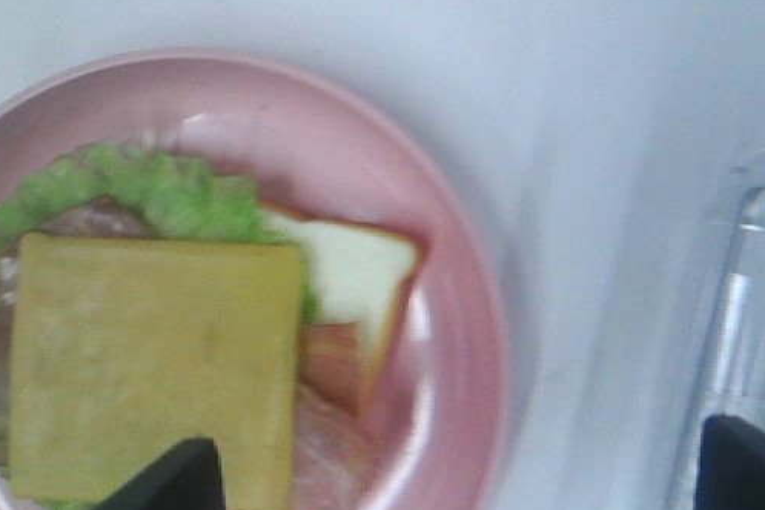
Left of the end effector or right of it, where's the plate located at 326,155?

Left.

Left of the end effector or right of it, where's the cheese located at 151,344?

Left.

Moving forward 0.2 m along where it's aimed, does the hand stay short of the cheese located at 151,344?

No.

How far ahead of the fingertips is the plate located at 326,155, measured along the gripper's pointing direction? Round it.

About 0.16 m.

